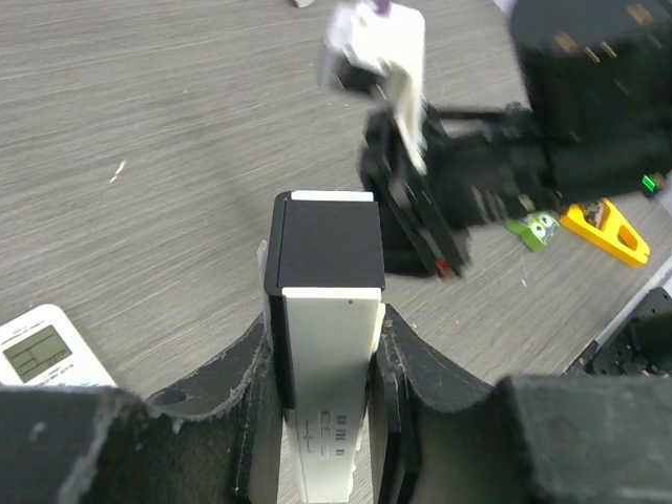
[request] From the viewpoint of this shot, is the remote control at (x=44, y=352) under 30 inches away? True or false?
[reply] True
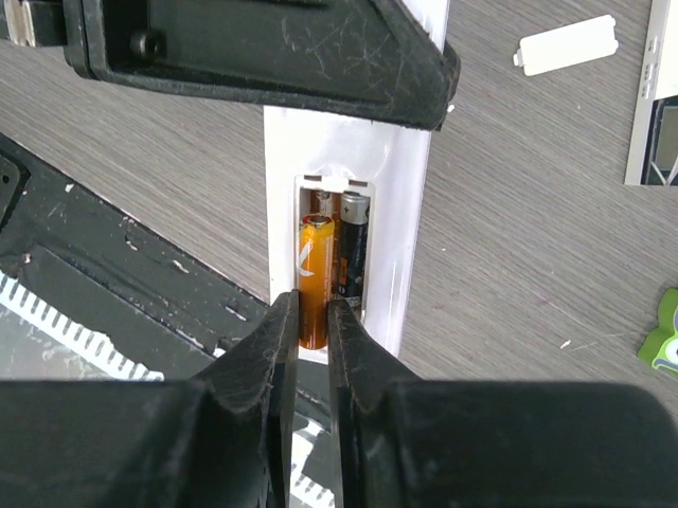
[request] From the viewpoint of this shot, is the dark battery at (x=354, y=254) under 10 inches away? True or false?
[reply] True
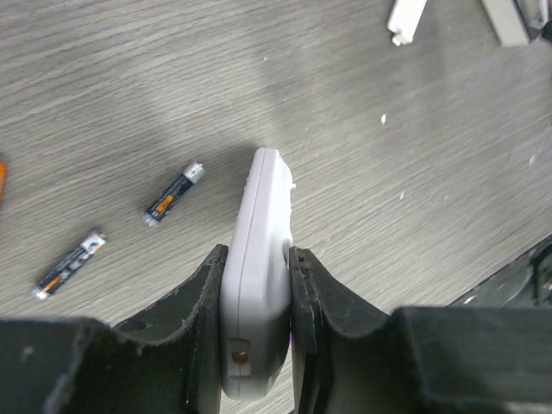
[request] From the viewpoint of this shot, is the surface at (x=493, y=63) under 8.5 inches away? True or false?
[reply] False
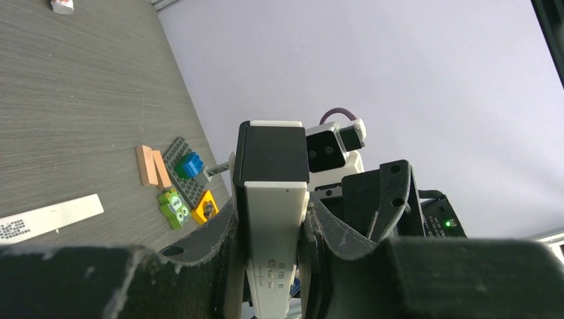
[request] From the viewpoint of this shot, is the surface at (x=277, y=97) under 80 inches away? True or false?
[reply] True
